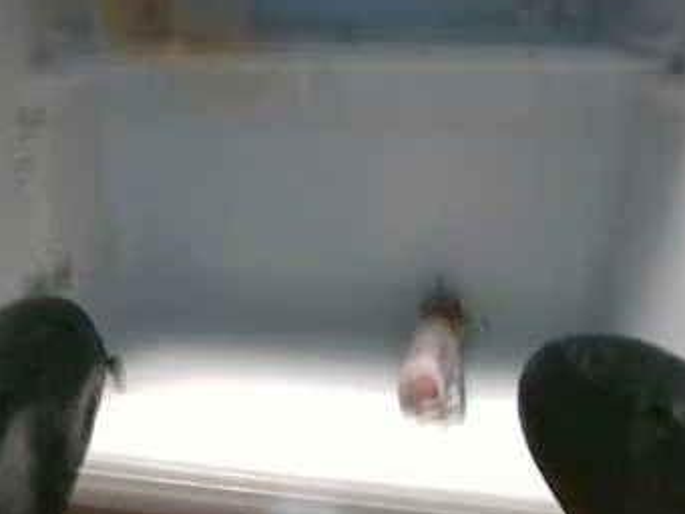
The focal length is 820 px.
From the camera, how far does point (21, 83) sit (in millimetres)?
437

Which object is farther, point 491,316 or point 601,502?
point 491,316

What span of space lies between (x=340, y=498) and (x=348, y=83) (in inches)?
9.92

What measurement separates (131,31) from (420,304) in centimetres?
24.3

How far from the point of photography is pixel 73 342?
9.0cm

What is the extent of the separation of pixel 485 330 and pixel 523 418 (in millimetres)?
431

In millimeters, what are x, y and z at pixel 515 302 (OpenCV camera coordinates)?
(109, 29, 534)

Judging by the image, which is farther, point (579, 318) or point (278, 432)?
point (579, 318)

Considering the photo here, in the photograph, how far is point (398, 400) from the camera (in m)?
0.449

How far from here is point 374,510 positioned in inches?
15.38

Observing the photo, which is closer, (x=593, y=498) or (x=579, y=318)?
(x=593, y=498)

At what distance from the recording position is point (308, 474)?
0.397 meters

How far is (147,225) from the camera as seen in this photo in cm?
55.7

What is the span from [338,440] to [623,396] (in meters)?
0.351

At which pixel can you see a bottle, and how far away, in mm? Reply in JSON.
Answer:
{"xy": [428, 362], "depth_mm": 452}

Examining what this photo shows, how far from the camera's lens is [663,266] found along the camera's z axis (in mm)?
407

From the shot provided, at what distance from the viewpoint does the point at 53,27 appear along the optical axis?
18.37 inches

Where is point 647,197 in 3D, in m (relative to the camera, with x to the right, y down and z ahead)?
(0.155, -0.030, 0.435)
